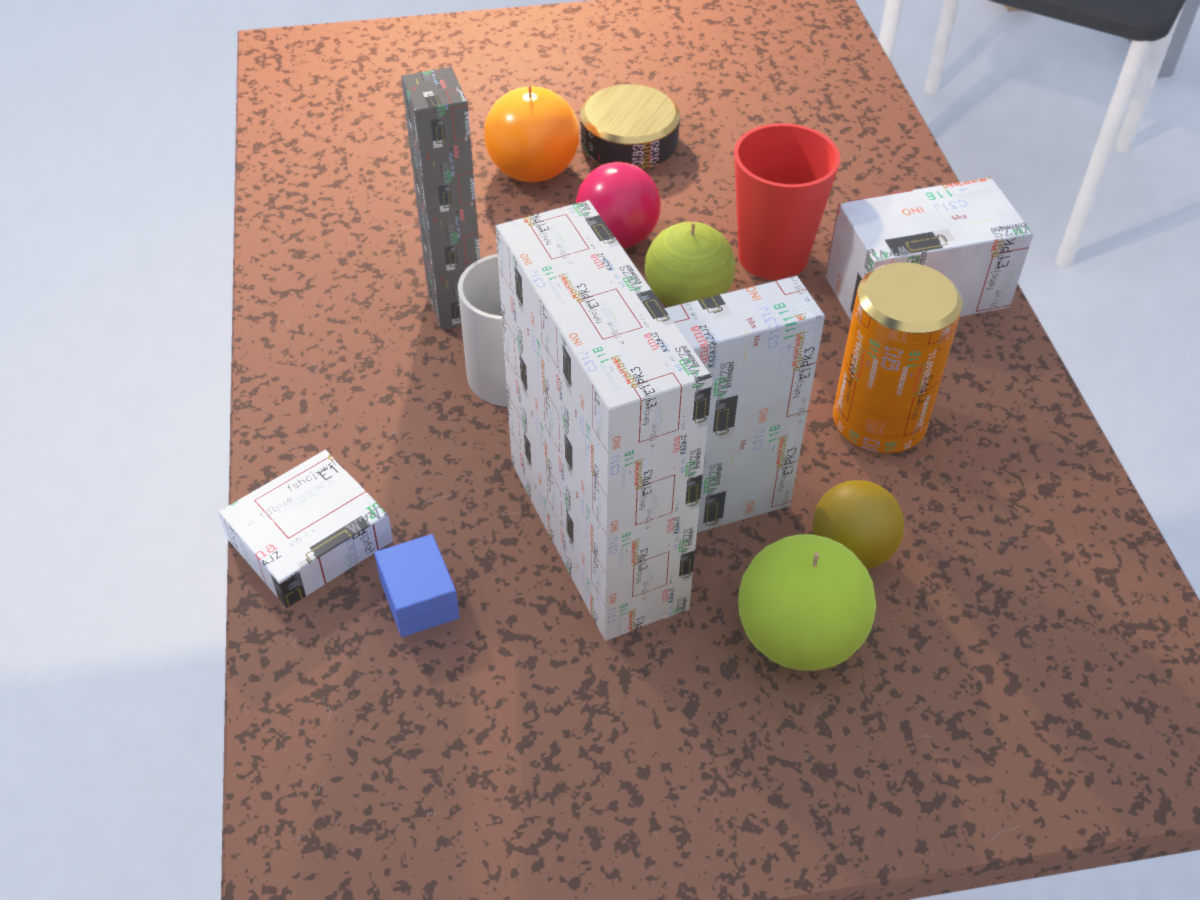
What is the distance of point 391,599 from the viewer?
0.785 metres

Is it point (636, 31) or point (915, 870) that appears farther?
point (636, 31)

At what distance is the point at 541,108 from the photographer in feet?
3.441

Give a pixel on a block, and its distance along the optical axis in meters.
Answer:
(417, 585), 0.788 meters

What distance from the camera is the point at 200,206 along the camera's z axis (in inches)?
91.89

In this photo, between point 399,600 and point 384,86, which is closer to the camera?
point 399,600

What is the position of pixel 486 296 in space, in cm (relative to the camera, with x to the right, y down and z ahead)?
(-8.1, -10.9, 92.8)

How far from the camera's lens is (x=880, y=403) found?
33.92 inches

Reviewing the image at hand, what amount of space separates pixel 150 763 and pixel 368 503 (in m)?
0.949

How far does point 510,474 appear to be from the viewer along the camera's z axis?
2.909 ft

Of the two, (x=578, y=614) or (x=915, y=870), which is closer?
(x=915, y=870)

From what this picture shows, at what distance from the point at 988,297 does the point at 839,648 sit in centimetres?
36.6

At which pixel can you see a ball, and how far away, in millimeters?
(623, 201), 993 millimeters

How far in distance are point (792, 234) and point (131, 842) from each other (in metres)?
1.096

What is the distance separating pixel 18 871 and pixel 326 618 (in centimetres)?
95.6

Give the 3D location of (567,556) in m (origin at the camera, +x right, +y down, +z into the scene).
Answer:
(-0.020, 0.067, 0.822)

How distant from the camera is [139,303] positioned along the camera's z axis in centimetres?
216.5

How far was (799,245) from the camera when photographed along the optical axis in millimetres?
992

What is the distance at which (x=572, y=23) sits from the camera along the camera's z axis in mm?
1264
